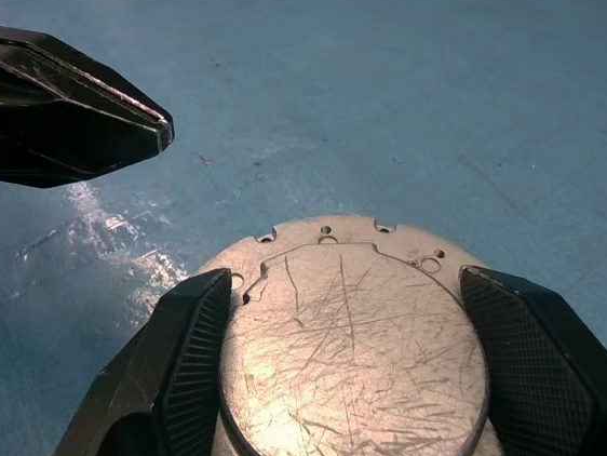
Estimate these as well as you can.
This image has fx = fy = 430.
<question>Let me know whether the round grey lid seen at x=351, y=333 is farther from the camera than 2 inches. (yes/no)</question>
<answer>Yes</answer>
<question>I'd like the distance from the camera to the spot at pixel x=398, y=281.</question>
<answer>The camera is 10.0 centimetres from the spot at pixel x=398, y=281.</answer>
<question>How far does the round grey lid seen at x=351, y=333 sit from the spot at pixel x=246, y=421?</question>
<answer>The distance is about 2.7 centimetres.</answer>
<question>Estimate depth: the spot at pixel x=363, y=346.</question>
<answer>8.8 centimetres, roughly.</answer>
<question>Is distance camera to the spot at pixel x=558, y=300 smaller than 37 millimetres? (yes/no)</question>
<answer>No</answer>
